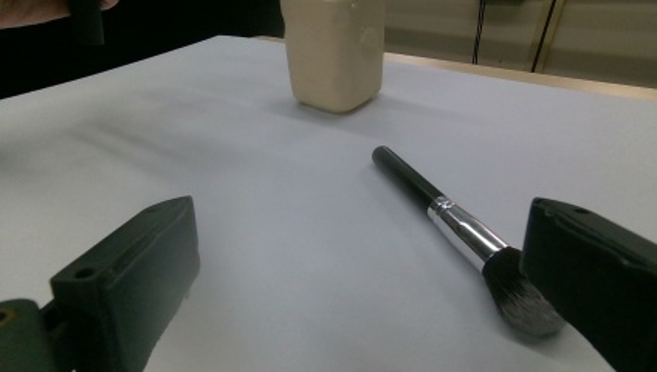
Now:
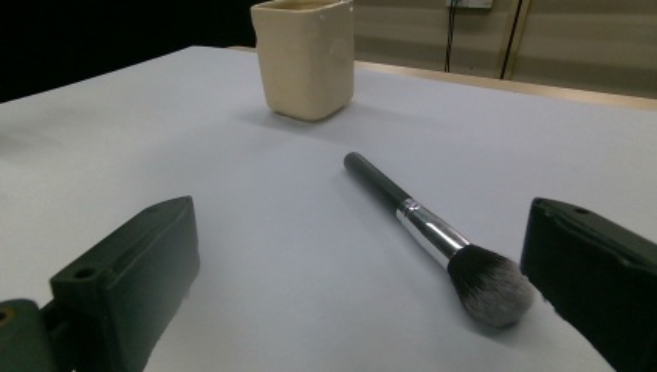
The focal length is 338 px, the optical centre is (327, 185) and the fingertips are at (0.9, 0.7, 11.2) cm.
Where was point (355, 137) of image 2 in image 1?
[383, 130]
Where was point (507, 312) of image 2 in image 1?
[549, 321]
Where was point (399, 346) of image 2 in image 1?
[429, 350]
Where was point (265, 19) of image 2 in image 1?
[295, 7]
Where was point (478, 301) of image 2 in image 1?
[517, 307]
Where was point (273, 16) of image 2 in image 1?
[304, 4]
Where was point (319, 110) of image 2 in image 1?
[347, 102]
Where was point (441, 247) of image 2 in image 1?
[476, 249]
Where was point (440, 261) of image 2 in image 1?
[475, 263]
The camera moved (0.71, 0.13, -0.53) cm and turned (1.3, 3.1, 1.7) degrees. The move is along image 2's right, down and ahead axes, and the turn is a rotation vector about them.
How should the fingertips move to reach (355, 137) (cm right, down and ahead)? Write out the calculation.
In image 1: (383, 130)
Lens distortion: small
Corrected for the turn = (383, 130) rotated by (-1.3, -3.1, -1.7) degrees = (363, 137)
Disparity in x = 363 - 355 = 8 px, too small to triangulate
Depth by eye ≈ 32.6 cm
Right of the camera = (x - centre x) * depth / focal length = (355 - 327) * 32.6 / 338 = 2.7 cm
Down from the camera = (y - centre y) * depth / focal length = (137 - 185) * 32.6 / 338 = -4.6 cm
Offset = (right, down, depth) - fingertips = (2.7, -4.6, 32.6) - (0.9, 0.7, 11.2) = (1.8, -5.3, 21.4) cm
Between the fingers? no
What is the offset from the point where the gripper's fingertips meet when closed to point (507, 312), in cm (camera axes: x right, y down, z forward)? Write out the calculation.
In image 1: (549, 321)
Lens distortion: small
Corrected for the turn = (549, 321) rotated by (-1.3, -3.1, -1.7) degrees = (529, 319)
Disparity in x = 529 - 507 = 22 px
Pixels from centre = 529 - 327 = 202 px
Depth = (focal length * move right - pixels from centre * move ahead) / disparity = (338 * 0.71 - 202 * (-0.53)) / 22 = (239.98 - (-107.06)) / 22 = 347.04 / 22 = 15.8 cm
Right of the camera = (x - centre x) * depth / focal length = (507 - 327) * 15.8 / 338 = 8.4 cm
Down from the camera = (y - centre y) * depth / focal length = (312 - 185) * 15.8 / 338 = 5.9 cm
Offset = (right, down, depth) - fingertips = (8.4, 5.9, 15.8) - (0.9, 0.7, 11.2) = (7.5, 5.2, 4.6) cm
Between the fingers? no
